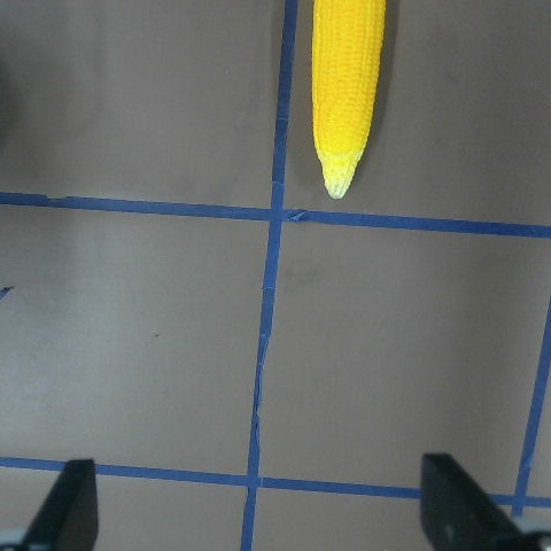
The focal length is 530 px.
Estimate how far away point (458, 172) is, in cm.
42.2
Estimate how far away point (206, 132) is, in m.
0.424
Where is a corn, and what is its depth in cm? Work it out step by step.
Pixel: (347, 25)
Edge pixels: (312, 97), (373, 99)
Size in the image = sqrt((373 - 312)**2 + (99 - 97)**2) = 61 px
Actual size ~ 4.3 cm
Depth = focal length * actual size / size in the image = 530 * 4.3 / 61 = 37.4 cm
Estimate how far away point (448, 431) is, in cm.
46.1
